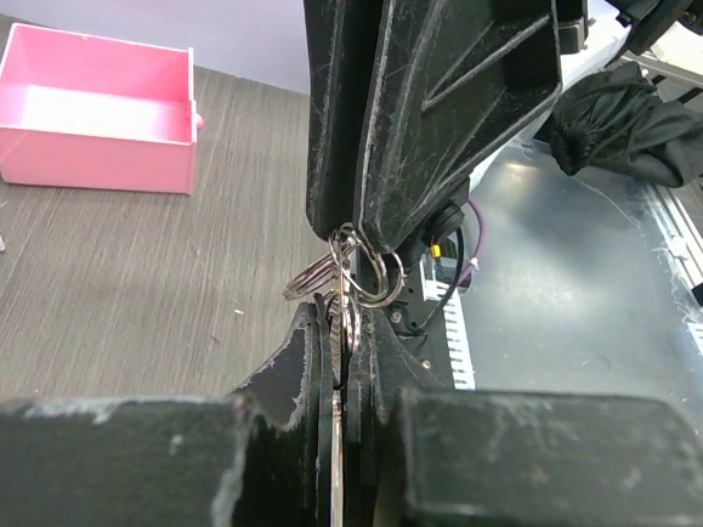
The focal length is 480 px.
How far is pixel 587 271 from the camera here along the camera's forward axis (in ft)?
2.018

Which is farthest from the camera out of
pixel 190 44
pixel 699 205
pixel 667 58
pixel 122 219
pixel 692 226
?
pixel 699 205

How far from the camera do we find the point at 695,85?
3.673 feet

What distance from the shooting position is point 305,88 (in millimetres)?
675

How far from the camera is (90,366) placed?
0.370 metres

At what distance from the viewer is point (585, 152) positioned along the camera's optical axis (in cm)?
64.7

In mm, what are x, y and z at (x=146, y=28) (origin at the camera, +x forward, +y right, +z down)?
(598, -261, -298)

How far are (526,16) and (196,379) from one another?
0.353 metres

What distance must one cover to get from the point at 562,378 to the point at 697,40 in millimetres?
1145

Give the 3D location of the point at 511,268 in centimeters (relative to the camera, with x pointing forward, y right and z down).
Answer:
(57.3, 19.3, 0.7)

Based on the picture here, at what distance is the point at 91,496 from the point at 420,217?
0.349 feet

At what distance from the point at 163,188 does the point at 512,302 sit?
39.7 centimetres

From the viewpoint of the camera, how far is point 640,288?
62.7cm

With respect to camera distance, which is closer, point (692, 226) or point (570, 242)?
point (570, 242)

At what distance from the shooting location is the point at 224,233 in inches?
18.86

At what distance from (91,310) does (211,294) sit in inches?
3.86

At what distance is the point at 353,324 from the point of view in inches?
4.69

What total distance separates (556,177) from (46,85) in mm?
676

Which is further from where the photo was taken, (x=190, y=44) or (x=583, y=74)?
(x=190, y=44)

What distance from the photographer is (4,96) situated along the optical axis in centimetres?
42.2

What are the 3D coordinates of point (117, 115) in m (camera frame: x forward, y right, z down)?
(0.519, -0.257, -0.162)

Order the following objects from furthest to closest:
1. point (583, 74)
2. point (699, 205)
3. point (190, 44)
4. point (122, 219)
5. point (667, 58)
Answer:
1. point (699, 205)
2. point (667, 58)
3. point (190, 44)
4. point (122, 219)
5. point (583, 74)

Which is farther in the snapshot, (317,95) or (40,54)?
(40,54)
